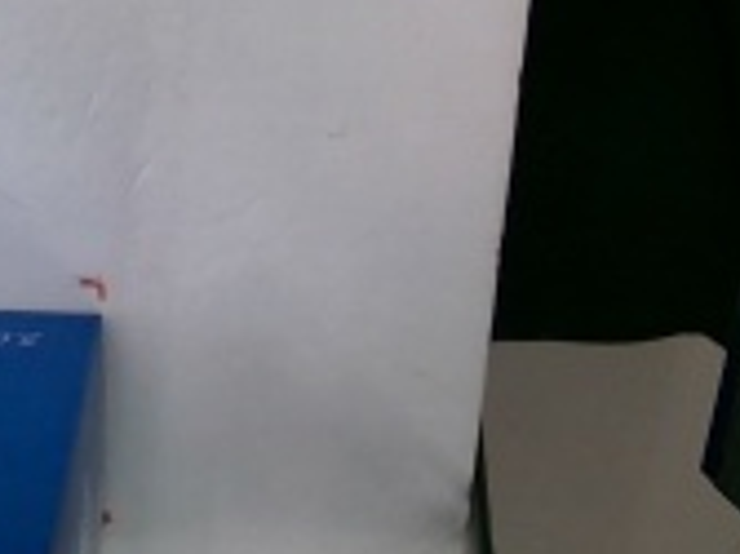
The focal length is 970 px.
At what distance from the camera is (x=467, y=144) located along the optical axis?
1.149ft

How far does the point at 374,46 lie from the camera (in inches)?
13.11

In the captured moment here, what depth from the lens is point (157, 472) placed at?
364mm

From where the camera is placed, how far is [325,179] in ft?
1.126

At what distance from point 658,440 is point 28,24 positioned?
103.7 cm

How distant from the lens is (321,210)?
13.64 inches

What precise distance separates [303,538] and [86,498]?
127 mm

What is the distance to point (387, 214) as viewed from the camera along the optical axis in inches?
13.86

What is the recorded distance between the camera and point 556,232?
1.502 ft

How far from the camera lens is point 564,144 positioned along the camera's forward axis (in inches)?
17.52

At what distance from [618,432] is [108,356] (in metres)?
0.937

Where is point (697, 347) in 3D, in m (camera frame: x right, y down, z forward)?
(0.356, 0.079, 1.172)

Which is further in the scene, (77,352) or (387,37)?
(387,37)

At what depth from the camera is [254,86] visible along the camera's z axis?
328mm

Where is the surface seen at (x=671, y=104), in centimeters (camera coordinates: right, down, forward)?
(12.4, -7.3, 44.1)

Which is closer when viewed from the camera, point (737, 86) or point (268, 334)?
point (268, 334)

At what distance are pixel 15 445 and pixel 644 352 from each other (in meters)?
1.001

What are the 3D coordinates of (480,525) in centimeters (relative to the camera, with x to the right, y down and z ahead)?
(4.1, 9.6, 38.9)

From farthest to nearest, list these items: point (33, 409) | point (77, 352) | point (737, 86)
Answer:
point (737, 86) → point (77, 352) → point (33, 409)

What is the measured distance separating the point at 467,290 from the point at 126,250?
12.5 centimetres

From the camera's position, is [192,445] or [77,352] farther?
[192,445]

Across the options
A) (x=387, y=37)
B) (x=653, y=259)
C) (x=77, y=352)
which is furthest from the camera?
(x=653, y=259)

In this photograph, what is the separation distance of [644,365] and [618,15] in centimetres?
77.7
